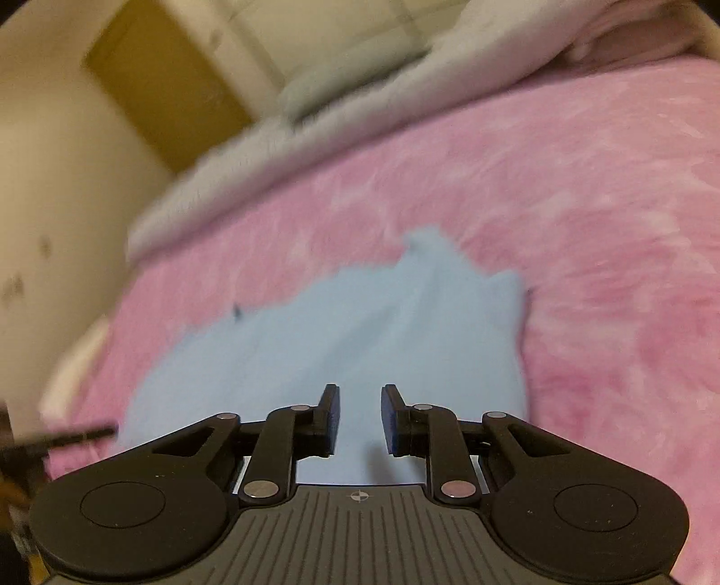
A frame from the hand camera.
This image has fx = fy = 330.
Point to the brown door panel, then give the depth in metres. (165, 84), 1.632 m
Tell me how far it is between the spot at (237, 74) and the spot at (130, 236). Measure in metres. 1.401
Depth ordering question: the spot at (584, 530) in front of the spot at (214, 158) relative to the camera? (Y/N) Y
